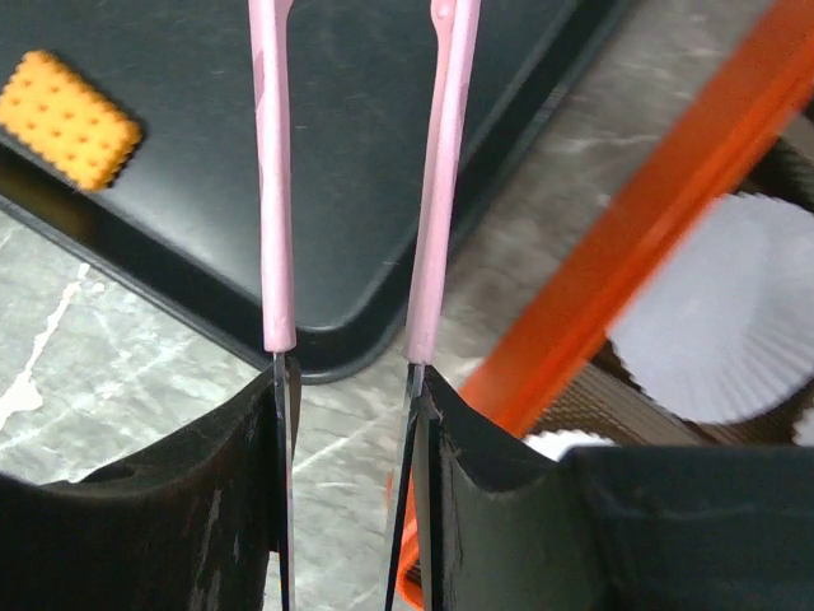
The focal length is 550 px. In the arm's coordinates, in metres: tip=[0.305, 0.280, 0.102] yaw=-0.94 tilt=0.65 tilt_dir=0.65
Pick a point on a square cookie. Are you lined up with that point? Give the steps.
Square cookie: pixel (68, 119)
Going straight down, the gripper lands at: (367, 302)
Offset right in the picture ~ -0.113 m
Offset up in the picture ~ 0.074 m
Picture right, in the arm's axes = (cos(yaw), sin(yaw)) = (cos(-0.94), sin(-0.94)) = (0.590, -0.808)
Picture up, in the arm's axes = (-sin(yaw), cos(yaw)) = (0.808, 0.590)
Move = offset right * picture right + offset up * picture up = -0.113 * (0.590, -0.808) + 0.074 * (0.808, 0.590) = (-0.007, 0.135) m
Target = tip + move = (0.305, 0.280) + (-0.007, 0.135) = (0.298, 0.415) m
Length of the move = sqrt((-0.007)**2 + 0.135**2) = 0.135 m
Lined up (within 0.02 m)? 0.135 >= 0.02, so no
